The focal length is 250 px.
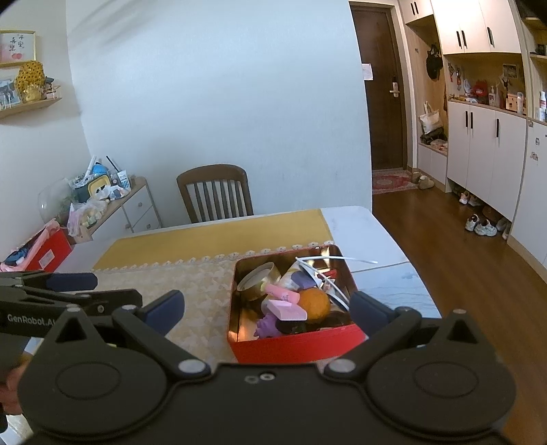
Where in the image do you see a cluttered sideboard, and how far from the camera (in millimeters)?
(114, 205), 1066 millimeters

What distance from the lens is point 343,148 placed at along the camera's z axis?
127.5 cm

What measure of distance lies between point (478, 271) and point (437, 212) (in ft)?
2.758

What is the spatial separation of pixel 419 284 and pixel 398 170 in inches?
113.36

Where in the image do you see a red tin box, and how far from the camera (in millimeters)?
(290, 345), 290 millimeters

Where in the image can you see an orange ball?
(314, 305)

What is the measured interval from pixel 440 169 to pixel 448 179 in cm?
15.8

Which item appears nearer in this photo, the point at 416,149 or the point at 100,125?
the point at 100,125

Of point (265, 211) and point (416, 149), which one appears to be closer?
point (265, 211)

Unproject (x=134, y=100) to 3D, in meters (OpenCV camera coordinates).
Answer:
(-0.733, -0.734, 1.105)

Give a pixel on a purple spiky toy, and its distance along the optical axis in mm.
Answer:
[268,325], 319 mm

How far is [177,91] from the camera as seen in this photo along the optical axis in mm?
1106

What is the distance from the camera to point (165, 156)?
50.51 inches

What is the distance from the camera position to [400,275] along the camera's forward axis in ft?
1.385

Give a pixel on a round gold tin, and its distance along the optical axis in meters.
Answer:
[257,279], 0.407 meters

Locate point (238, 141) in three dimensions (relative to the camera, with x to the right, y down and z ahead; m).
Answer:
(-0.159, -0.488, 1.256)

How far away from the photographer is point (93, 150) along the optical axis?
122.4 centimetres

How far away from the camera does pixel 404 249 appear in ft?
5.274

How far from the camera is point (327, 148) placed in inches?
50.26

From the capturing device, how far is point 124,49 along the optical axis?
0.943m

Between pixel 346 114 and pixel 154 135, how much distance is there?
1039 mm

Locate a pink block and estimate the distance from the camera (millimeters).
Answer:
(287, 311), 322 millimeters

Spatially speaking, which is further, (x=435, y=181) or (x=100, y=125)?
(x=435, y=181)
